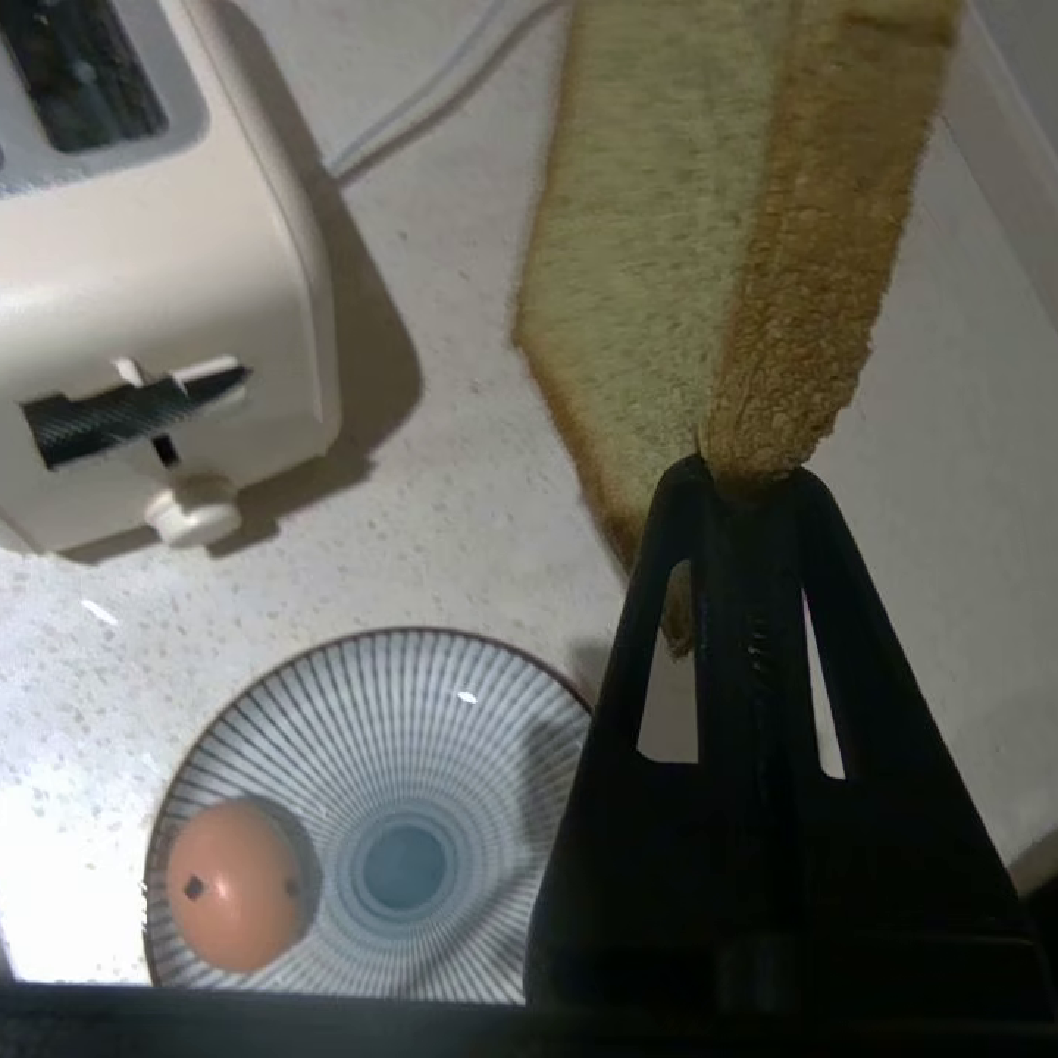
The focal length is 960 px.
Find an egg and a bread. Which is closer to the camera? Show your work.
Egg: at (234, 876), depth ≈ 32.6 cm
Bread: at (659, 318), depth ≈ 15.1 cm
Compare the depths: 15.1 < 32.6
Closer: bread
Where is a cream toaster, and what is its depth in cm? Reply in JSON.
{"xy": [18, 181], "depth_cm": 25.5}
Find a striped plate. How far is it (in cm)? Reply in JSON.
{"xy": [397, 744], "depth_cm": 38.7}
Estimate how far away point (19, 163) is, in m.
0.26
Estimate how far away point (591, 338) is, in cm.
16.7
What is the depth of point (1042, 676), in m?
0.52
